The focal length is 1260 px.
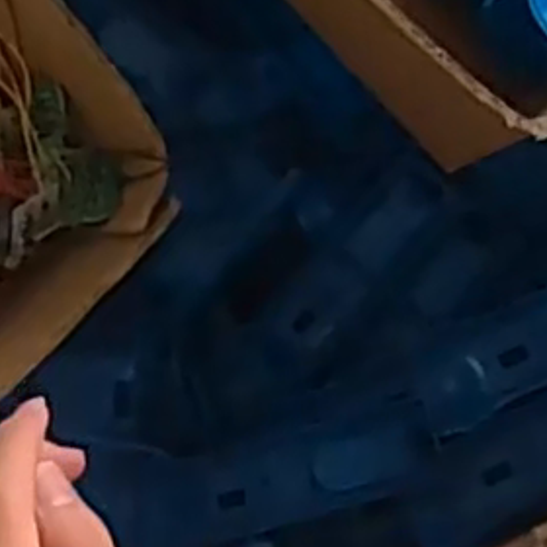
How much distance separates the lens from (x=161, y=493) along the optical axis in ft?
2.146

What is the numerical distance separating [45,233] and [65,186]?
0.092 feet

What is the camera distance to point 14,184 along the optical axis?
552 millimetres

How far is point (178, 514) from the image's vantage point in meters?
0.652

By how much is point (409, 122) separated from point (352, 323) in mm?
170

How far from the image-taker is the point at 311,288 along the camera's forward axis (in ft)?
2.228

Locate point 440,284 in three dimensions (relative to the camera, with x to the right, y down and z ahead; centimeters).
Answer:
(9.1, 0.5, 68.9)

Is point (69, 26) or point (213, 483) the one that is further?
point (213, 483)

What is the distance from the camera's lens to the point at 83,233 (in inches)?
21.49

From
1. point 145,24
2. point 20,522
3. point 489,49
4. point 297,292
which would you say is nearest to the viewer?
point 20,522

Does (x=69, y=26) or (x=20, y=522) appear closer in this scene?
(x=20, y=522)

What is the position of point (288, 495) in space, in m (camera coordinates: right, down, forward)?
(0.007, 0.108, 0.636)

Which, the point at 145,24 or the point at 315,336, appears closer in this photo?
the point at 145,24

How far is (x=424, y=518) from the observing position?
645mm

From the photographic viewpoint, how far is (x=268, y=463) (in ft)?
2.133

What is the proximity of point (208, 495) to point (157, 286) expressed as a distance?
0.110 m

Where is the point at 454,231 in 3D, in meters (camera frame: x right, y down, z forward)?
(0.096, -0.023, 0.673)

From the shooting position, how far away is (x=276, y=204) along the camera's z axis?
661 mm

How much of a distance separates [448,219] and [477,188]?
2.3 centimetres

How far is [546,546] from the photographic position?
0.404 meters

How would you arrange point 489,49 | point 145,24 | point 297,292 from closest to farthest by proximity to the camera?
1. point 489,49
2. point 145,24
3. point 297,292

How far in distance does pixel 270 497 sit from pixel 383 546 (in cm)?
6.1

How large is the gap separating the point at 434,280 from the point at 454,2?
0.201 metres
